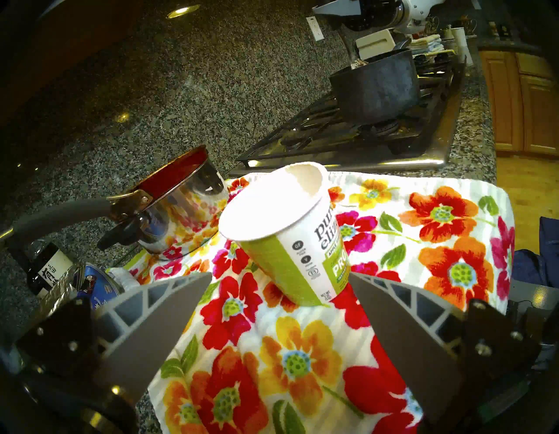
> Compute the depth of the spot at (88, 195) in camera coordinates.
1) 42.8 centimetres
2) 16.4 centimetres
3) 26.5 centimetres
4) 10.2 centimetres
1) 42.8 centimetres
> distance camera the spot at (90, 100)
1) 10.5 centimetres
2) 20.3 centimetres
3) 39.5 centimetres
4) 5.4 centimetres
3) 39.5 centimetres
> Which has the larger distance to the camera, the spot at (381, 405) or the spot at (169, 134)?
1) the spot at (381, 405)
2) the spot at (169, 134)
2) the spot at (169, 134)
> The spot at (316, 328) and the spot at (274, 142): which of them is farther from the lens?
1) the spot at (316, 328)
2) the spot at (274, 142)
2) the spot at (274, 142)
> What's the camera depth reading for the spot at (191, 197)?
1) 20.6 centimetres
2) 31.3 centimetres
2) 31.3 centimetres
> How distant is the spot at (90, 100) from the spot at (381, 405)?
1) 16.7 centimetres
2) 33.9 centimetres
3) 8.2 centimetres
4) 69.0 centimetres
4) 69.0 centimetres
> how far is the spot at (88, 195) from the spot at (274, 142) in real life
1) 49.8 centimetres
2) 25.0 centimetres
1) 49.8 centimetres
